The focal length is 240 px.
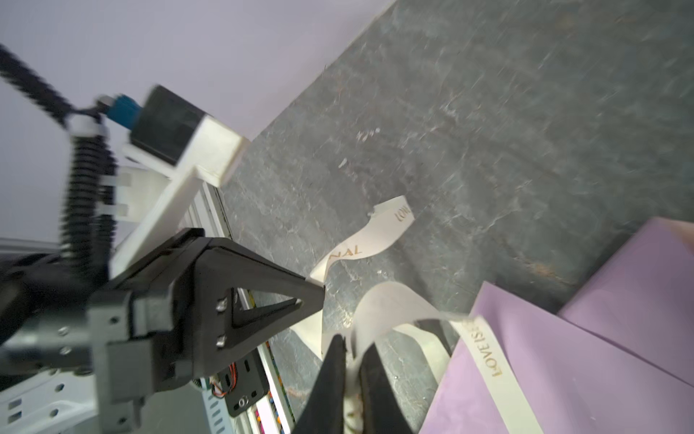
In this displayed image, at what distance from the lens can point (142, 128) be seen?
11.9 centimetres

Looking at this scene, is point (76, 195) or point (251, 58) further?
point (251, 58)

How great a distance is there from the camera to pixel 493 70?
1.036ft

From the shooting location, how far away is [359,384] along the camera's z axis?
73 mm

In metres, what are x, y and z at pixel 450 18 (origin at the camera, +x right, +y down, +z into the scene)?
(0.146, -0.260, 0.356)

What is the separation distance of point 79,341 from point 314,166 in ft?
1.014

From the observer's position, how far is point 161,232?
13.8 centimetres

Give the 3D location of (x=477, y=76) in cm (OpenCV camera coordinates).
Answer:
(16.7, -16.4, 32.2)

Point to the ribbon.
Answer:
(378, 300)

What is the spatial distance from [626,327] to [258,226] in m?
0.437

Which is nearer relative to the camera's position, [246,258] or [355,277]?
[246,258]

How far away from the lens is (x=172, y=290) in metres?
0.111

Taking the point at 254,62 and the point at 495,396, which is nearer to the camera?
the point at 495,396

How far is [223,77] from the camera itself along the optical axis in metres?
0.386

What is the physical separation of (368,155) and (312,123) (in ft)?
0.403

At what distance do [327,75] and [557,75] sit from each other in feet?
1.062

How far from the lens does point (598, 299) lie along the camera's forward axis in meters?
0.208

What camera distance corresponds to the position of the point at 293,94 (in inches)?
17.95
